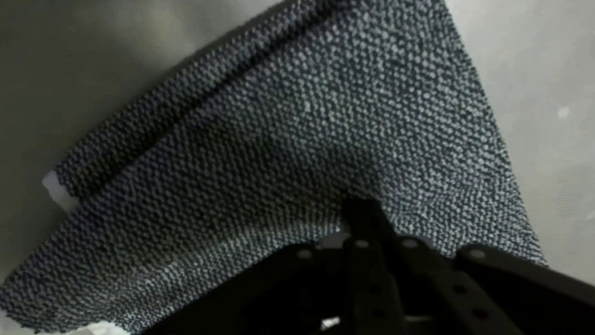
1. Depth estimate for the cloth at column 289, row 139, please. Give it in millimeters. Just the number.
178
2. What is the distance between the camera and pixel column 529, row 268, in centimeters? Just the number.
11.3
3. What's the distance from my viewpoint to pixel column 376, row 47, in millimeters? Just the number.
164
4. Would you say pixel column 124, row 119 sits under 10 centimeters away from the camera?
No
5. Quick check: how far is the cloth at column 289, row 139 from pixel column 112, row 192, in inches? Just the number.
3.1
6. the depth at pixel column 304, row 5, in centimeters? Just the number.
16.6
